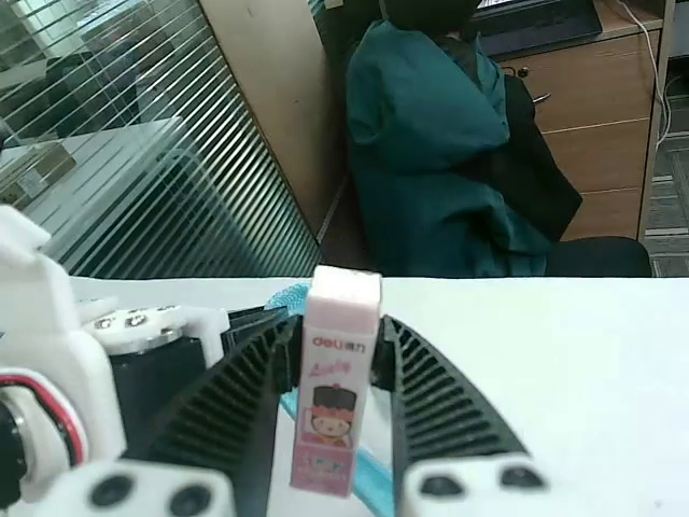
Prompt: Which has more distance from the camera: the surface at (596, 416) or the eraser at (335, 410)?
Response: The surface at (596, 416)

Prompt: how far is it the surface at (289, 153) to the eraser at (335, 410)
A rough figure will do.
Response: 107 cm

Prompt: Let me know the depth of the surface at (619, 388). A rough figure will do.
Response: 34 cm

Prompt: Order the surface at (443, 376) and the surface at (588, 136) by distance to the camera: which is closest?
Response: The surface at (443, 376)

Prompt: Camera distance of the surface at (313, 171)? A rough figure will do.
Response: 125 cm

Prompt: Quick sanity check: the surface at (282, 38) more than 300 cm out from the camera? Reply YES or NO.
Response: NO

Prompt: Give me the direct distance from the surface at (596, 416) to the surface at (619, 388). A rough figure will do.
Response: 3 cm

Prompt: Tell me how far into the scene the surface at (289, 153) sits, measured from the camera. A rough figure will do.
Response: 115 cm

